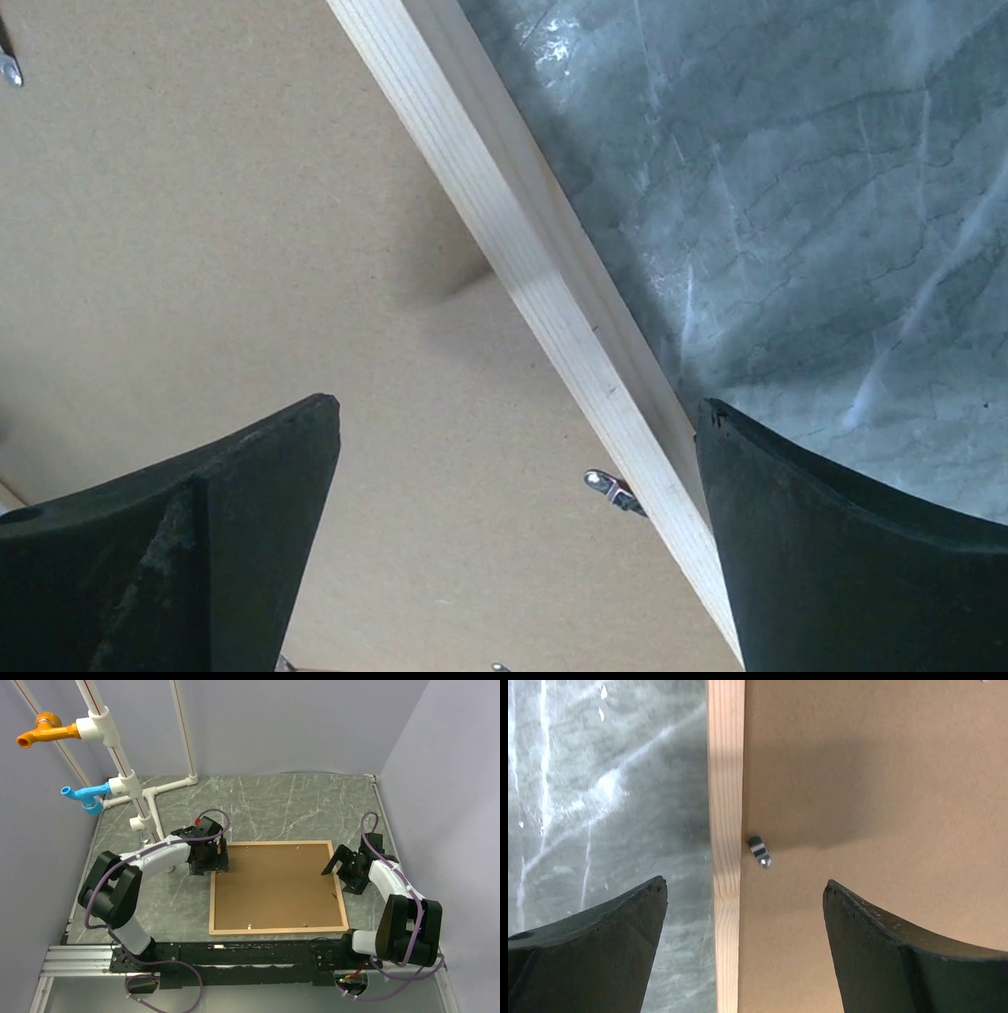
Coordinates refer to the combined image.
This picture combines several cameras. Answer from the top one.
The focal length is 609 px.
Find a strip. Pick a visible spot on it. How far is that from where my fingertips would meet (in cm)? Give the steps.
Where the fingertips would meet: pixel (514, 409), depth ≈ 14.9 cm
Strip: pixel (521, 253), depth ≈ 13.9 cm
Forward = object depth - fingertip depth = 13.9 - 14.9 = -1.0 cm
Right of the fingertips ≈ 0.2 cm
Down from the fingertips ≈ -3.7 cm
Total distance = sqrt(forward^2 + right^2 + down^2) = sqrt((-1.0)^2 + 0.2^2 + (-3.7)^2) = 3.8 cm
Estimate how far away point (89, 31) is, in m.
0.17
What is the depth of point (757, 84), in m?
0.12
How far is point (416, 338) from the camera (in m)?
0.18
